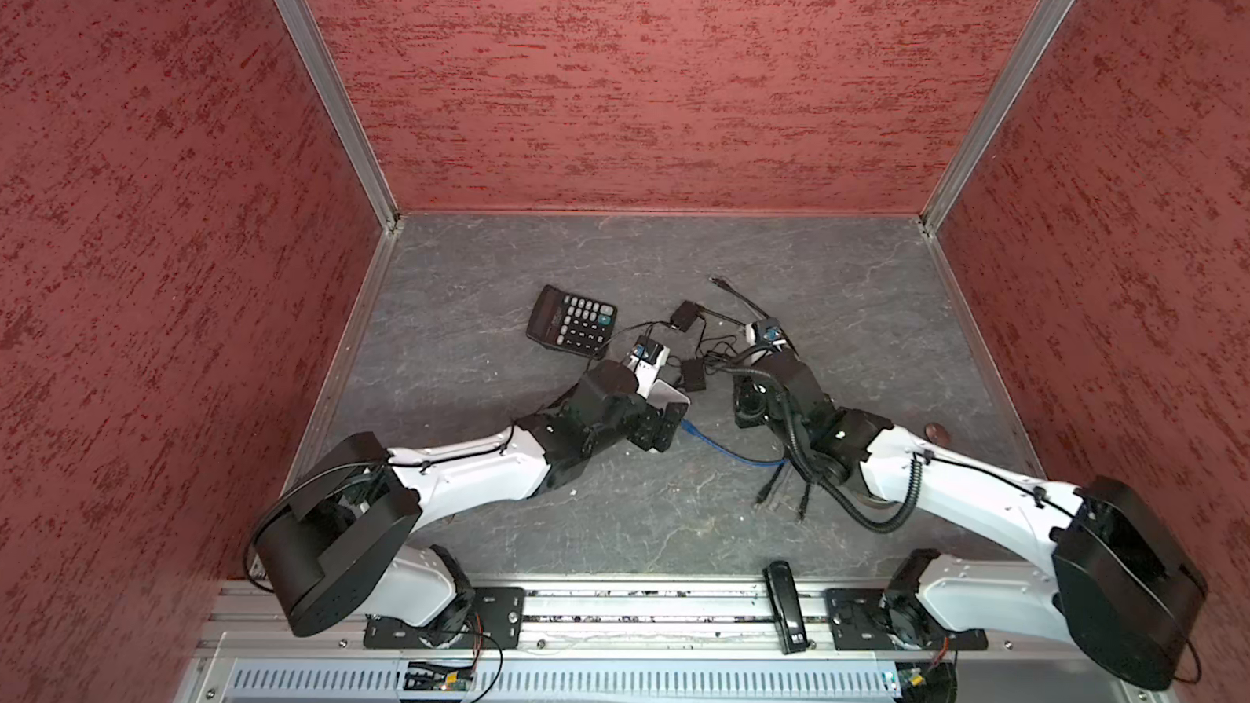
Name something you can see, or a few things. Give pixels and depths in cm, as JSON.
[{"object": "black power adapter", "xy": [689, 313], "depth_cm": 106.4}, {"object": "black desk calculator", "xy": [561, 320], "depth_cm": 103.4}, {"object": "black stapler", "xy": [782, 592], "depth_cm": 74.5}]
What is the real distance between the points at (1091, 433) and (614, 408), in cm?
72.7
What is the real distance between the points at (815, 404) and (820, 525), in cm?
29.8
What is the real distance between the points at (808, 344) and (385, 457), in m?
0.771
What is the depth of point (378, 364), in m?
1.005
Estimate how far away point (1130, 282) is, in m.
0.782
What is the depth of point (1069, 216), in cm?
89.2
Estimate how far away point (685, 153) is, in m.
1.140
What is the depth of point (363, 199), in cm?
118.4
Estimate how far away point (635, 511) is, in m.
0.848
